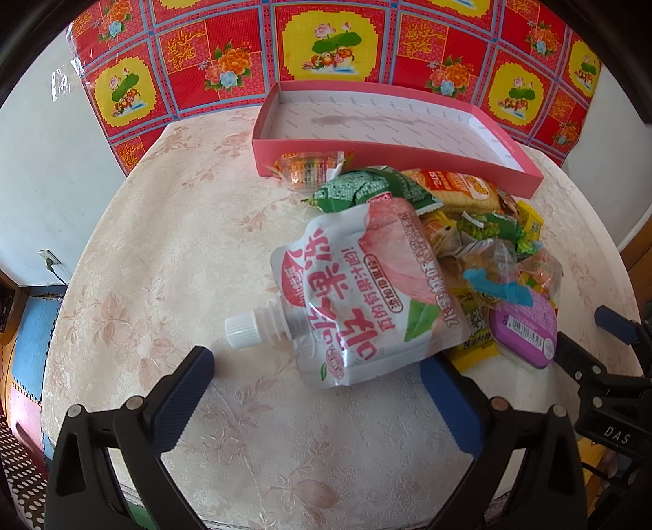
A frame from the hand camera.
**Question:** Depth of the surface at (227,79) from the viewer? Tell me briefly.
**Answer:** I'd say 231 millimeters.

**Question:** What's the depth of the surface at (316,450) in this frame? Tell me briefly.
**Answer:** 91 millimeters or so.

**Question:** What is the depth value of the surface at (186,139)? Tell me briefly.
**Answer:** Depth: 224 millimeters.

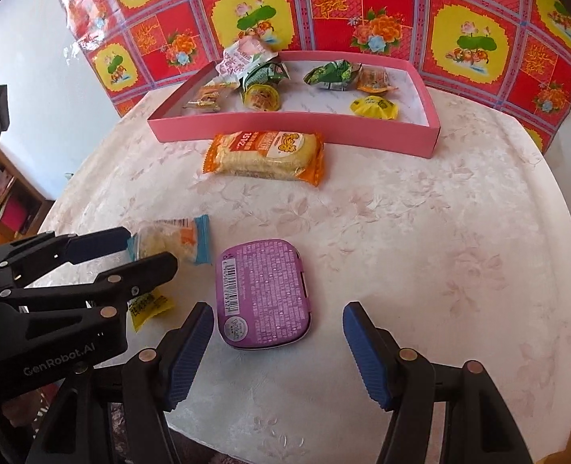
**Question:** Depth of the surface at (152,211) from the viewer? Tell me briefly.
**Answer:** I'd say 184 millimeters.

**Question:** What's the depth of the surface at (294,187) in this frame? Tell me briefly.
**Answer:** 175 millimeters or so.

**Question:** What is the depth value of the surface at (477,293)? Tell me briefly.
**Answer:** Depth: 116 millimeters.

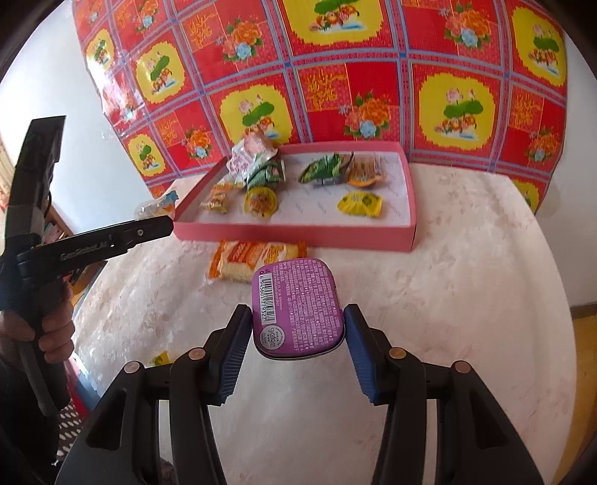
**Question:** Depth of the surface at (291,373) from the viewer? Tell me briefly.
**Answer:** I'd say 143 millimeters.

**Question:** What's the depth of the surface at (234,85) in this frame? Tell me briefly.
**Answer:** 264 millimeters or so.

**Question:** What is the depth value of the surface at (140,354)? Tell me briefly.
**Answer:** Depth: 171 millimeters.

